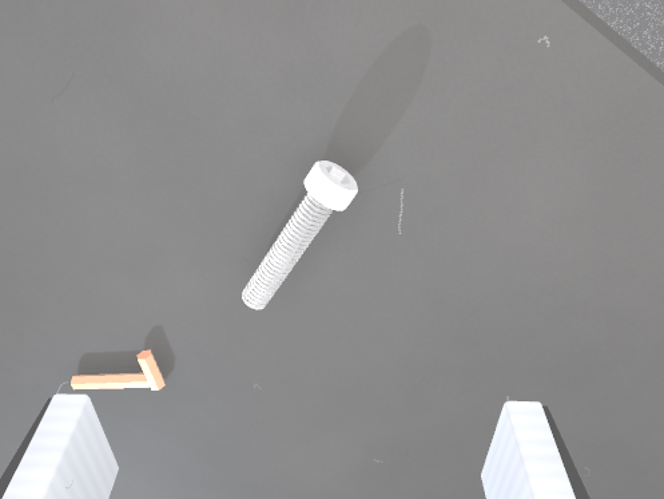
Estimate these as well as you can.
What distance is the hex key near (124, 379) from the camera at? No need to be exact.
183 mm
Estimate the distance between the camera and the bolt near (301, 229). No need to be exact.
138 mm
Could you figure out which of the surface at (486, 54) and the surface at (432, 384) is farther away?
the surface at (432, 384)
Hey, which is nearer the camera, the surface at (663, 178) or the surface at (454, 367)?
the surface at (663, 178)
